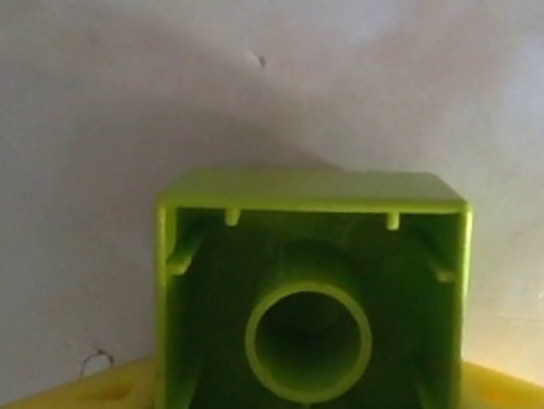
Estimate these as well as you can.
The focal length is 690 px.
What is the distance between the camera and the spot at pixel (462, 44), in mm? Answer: The estimated depth of the spot at pixel (462, 44) from the camera is 86 millimetres.
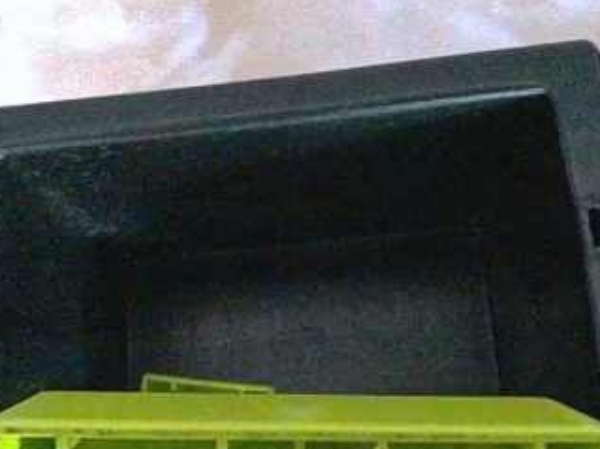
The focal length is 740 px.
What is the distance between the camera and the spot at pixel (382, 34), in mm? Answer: The estimated depth of the spot at pixel (382, 34) from the camera is 225 millimetres.
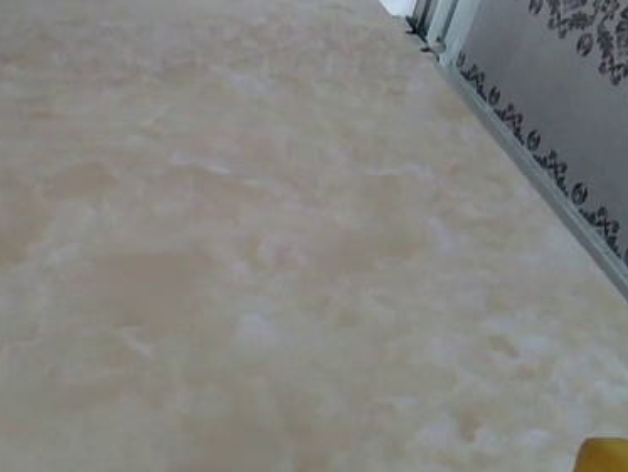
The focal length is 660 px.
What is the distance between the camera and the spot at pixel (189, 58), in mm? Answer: The estimated depth of the spot at pixel (189, 58) from the camera is 429 millimetres.
